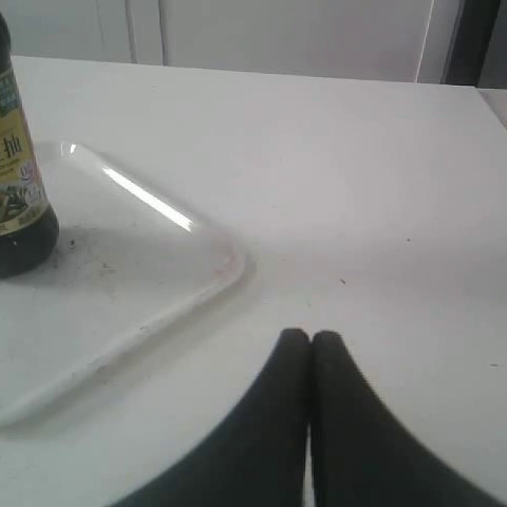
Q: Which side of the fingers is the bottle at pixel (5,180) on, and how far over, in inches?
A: Measured left/right from the fingertips, the bottle at pixel (5,180) sits 7.0 inches to the left.
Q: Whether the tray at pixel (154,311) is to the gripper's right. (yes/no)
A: no
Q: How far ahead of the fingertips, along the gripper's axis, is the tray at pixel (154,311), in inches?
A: The fingertips would come level with the tray at pixel (154,311) after a forward move of 7.8 inches.
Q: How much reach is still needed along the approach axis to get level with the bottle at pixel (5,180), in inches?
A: The bottle at pixel (5,180) lies ahead of the gripper tips, along the gripper axis, by 8.0 inches.
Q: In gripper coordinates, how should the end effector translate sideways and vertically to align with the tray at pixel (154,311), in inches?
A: The in-plane displacement from the gripper axis to the tray at pixel (154,311) amounts to 3.8 inches to the left and 3.7 inches down.
